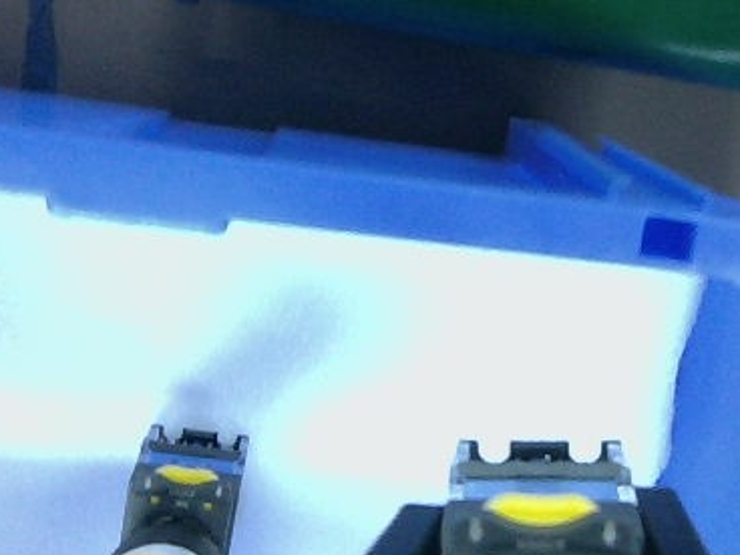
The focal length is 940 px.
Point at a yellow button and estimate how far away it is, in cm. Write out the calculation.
Position in the image: (521, 509)
Edge pixels: (491, 510), (596, 510)
Apparent size = 596 − 491 = 105 px
Real size ≈ 1.6 cm
Distance = focal length × real size / apparent size = 940 × 1.6 / 105 = 14.3 cm
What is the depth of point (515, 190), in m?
0.17
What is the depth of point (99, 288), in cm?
28.5
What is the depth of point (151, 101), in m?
0.29
